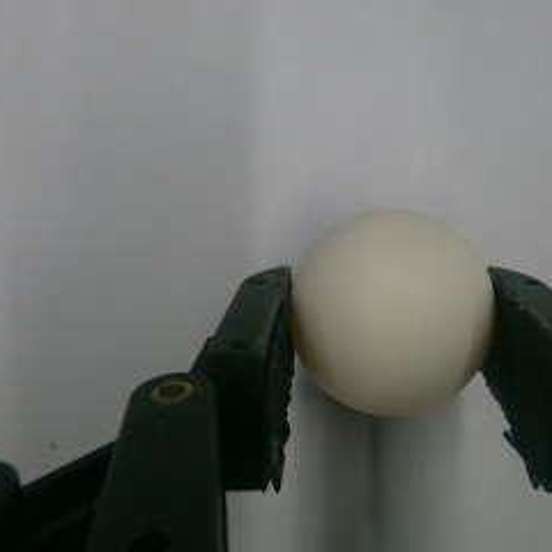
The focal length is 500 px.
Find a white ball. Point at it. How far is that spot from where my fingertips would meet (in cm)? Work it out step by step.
Where the fingertips would meet: pixel (387, 309), depth: about 11.4 cm
White ball: pixel (389, 293), depth: about 7.5 cm
Ahead = object depth - fingertip depth = 7.5 - 11.4 = -3.9 cm
Right of the fingertips: about -0.3 cm
Down from the fingertips: about -0.5 cm
Total distance = sqrt(ahead^2 + right^2 + down^2) = sqrt((-3.9)^2 + (-0.3)^2 + (-0.5)^2) = 3.9 cm
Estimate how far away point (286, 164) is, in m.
0.129
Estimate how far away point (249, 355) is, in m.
0.067
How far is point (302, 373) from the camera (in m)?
0.124
